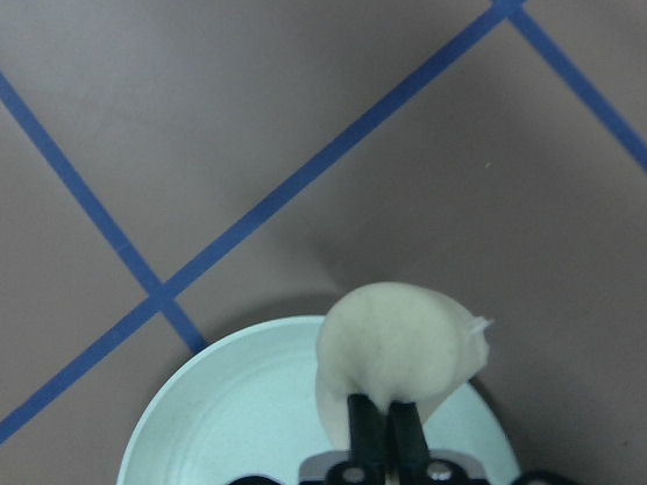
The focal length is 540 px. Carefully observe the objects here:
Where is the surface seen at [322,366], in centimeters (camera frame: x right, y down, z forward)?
(0.0, 3.9, 16.7)

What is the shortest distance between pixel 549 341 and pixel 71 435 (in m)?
0.260

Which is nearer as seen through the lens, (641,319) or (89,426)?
(641,319)

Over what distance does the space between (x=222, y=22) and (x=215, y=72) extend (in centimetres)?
2.8

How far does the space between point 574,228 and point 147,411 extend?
0.234m

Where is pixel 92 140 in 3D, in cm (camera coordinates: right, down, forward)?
(-12.9, -5.7, 30.3)

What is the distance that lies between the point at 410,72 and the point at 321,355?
0.581 feet

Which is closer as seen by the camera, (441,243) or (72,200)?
(441,243)

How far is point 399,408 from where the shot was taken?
0.148 meters

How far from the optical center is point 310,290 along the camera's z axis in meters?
0.287

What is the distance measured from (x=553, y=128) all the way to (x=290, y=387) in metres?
0.193

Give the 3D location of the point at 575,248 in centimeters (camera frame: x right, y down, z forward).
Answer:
(13.0, 0.3, 27.3)

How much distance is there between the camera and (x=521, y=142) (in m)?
0.277

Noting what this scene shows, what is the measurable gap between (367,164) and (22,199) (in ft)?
0.636

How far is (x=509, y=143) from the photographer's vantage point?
27.8 centimetres

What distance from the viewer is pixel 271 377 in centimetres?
28.3

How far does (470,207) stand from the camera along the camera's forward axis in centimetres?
27.9

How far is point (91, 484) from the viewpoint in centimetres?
29.7

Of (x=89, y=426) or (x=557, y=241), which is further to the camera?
(x=89, y=426)

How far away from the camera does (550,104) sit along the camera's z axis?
276 mm

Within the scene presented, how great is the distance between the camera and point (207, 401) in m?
0.284
